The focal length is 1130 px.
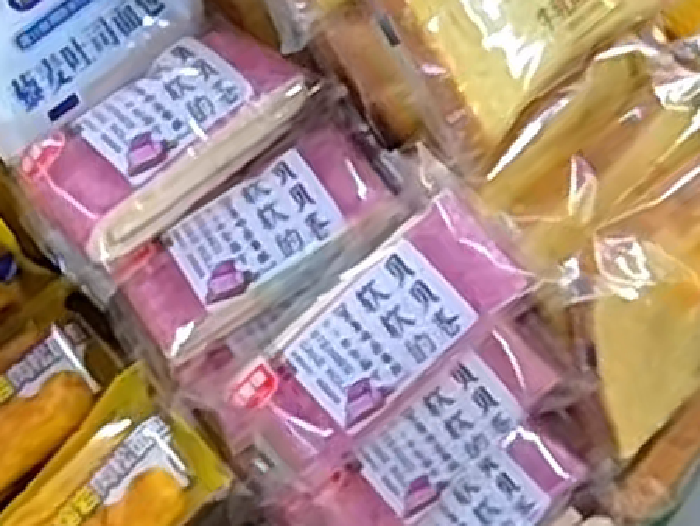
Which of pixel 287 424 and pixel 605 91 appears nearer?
pixel 287 424

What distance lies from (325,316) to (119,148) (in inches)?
4.20

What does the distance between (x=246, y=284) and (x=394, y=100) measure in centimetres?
10.1

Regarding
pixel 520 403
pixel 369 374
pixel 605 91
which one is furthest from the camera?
pixel 605 91

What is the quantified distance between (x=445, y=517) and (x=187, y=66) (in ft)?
0.739

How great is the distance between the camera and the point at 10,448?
1.558 ft

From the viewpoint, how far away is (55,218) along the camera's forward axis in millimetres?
454

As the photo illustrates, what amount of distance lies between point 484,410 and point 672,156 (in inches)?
5.55

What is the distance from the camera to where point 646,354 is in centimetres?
50.2

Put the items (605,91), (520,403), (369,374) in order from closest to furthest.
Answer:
1. (369,374)
2. (520,403)
3. (605,91)

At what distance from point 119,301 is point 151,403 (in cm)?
4.6

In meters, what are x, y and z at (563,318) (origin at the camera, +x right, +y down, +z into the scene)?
(0.092, 0.023, 0.502)

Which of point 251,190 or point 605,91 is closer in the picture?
point 251,190

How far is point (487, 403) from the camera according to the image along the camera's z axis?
479 mm

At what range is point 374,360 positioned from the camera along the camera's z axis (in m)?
0.443

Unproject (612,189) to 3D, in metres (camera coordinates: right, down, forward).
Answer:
(0.113, -0.033, 0.499)

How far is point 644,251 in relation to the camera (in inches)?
19.07

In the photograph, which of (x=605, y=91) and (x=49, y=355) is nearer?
(x=49, y=355)

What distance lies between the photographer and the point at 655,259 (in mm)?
485

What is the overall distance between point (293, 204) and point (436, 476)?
0.127 meters

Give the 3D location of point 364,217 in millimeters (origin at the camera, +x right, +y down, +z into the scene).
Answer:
(6, -20, 484)

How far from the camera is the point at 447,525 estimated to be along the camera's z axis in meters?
0.507

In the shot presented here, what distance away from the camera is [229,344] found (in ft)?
1.621
